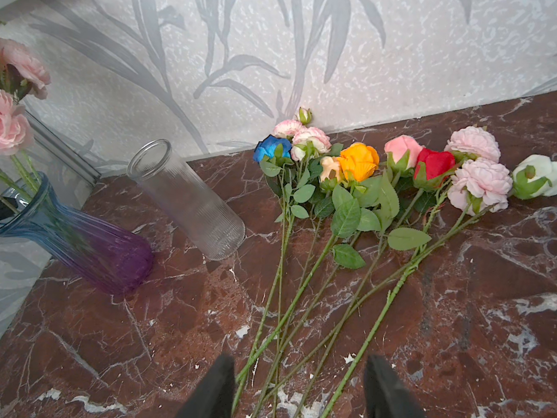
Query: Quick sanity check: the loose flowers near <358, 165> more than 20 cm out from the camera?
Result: yes
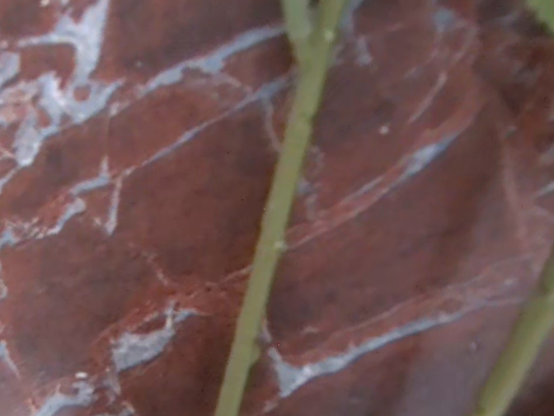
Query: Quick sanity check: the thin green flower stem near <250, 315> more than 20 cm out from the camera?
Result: no
